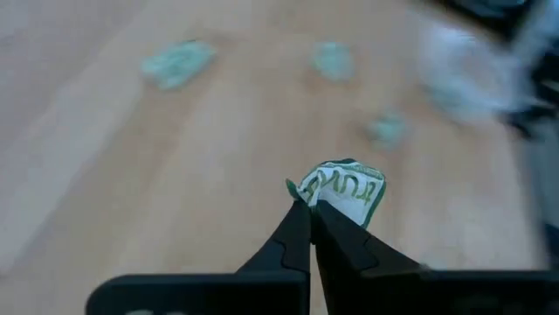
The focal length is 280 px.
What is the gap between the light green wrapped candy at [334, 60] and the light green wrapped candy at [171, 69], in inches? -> 4 inches
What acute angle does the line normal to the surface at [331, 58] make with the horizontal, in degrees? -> 88 degrees
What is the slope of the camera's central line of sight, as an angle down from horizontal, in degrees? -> 59 degrees
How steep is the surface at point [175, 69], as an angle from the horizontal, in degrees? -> 7 degrees
